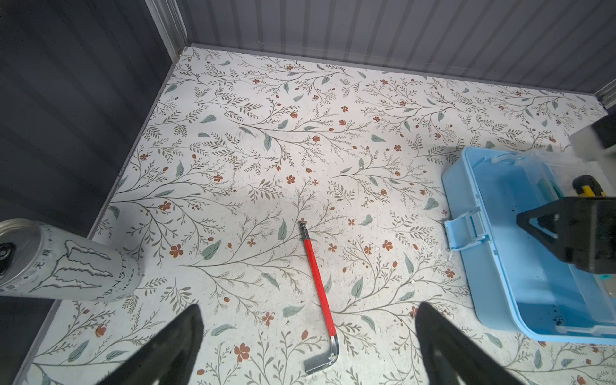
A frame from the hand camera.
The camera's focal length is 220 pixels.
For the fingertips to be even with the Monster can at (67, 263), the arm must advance 9 cm.
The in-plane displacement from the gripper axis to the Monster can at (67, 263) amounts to 22 cm to the left and 5 cm down.
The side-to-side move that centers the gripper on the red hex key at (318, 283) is 2 cm to the right.
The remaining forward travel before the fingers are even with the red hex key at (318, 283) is 16 cm.
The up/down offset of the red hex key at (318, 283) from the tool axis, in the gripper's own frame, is 16 cm down.
